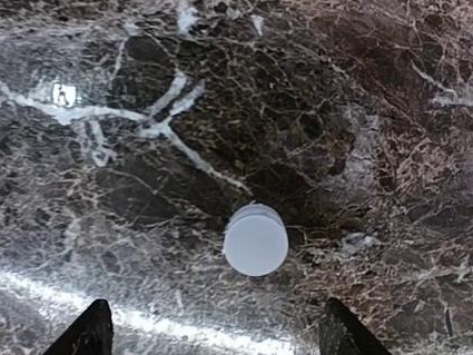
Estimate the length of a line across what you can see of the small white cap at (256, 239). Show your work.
Actual size ≈ 2.4 cm
Edge pixels: (225, 255), (285, 225)
Apparent size = sqrt((285 - 225)^2 + (255 - 225)^2) = 67 px
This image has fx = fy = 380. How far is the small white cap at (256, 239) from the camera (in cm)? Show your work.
Depth = focal length * actual size / apparent size = 380 * 2.4 / 67 = 13.6 cm
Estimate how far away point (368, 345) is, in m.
0.068
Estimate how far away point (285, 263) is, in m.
0.151
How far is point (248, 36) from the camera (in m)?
0.157
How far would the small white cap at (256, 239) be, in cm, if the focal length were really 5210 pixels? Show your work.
Depth = focal length * actual size / apparent size = 5210 * 2.4 / 67 = 186.6 cm
